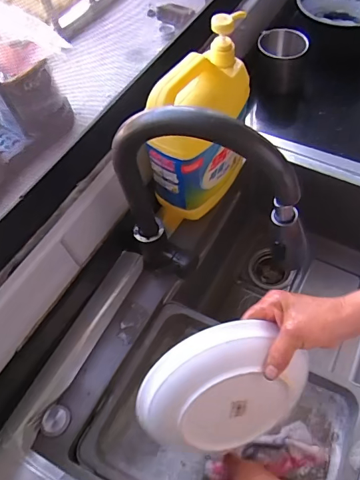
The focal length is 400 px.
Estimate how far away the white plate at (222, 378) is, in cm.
43.5
